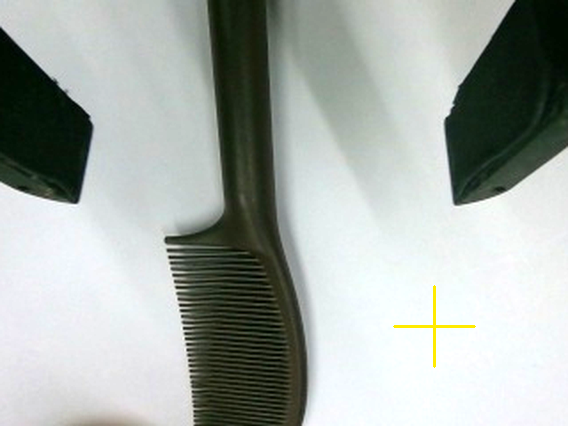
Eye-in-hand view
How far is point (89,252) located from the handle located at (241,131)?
Just about 3.4 in.
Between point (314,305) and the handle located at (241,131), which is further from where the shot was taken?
The farther one is point (314,305).
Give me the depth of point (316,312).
6.2 in.
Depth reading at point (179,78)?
5.7 in, roughly.
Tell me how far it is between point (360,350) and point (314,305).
Estimated: 1.1 in.
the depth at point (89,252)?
It's roughly 6.4 in from the lens.
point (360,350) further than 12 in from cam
no
